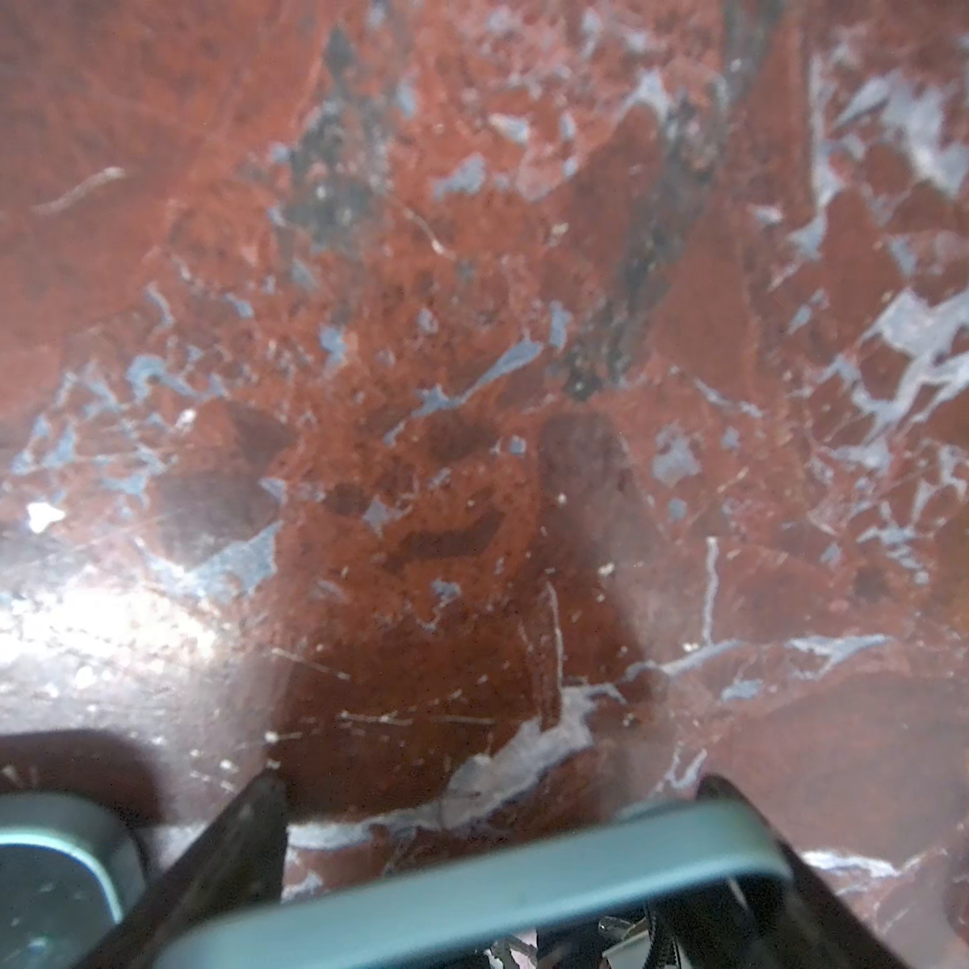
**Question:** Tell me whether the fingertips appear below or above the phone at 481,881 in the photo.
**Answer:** above

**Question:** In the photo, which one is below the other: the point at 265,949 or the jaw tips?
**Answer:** the point at 265,949

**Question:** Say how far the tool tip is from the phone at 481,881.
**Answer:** approx. 4.1 centimetres

